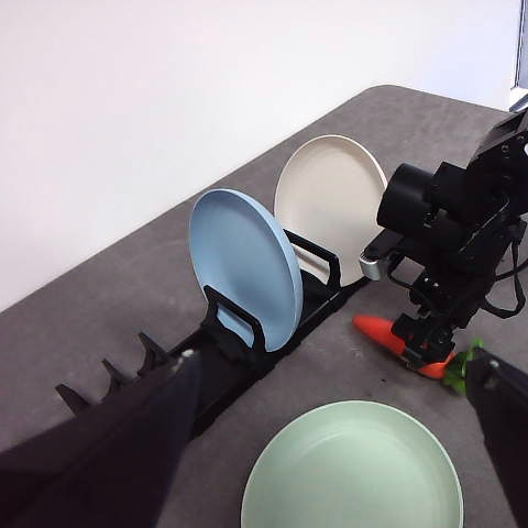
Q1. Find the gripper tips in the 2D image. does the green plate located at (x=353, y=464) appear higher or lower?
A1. lower

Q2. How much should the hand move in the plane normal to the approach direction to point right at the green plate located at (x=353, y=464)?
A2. 20 millimeters right; 289 millimeters down

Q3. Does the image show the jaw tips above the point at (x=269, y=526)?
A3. yes

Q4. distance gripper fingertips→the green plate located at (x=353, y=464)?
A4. about 405 millimeters

